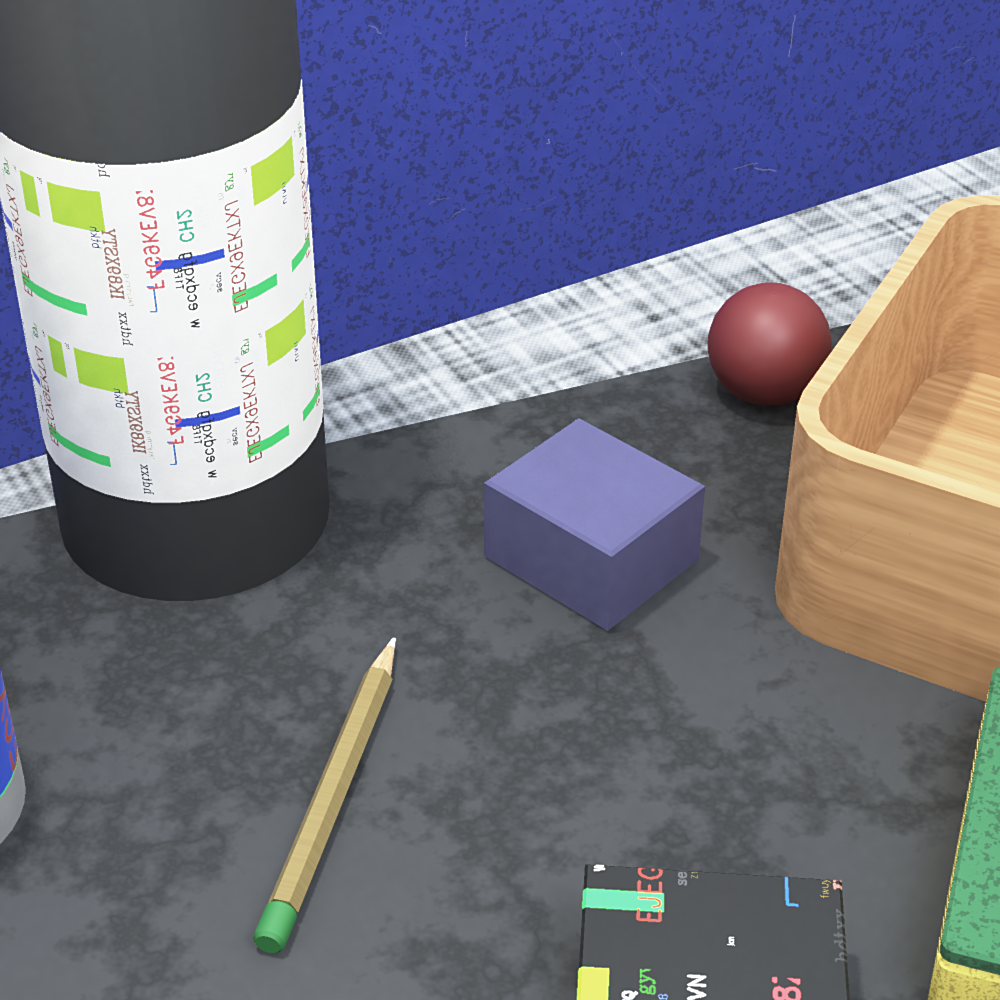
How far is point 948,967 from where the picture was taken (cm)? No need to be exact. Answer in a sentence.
Point 948,967 sits about 49 centimeters away.

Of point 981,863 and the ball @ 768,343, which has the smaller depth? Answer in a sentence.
Point 981,863 is closer to the camera.

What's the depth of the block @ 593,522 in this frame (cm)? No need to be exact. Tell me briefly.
Maybe 60 centimeters.

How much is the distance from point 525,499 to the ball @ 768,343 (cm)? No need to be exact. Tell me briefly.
Estimated: 12 centimeters.

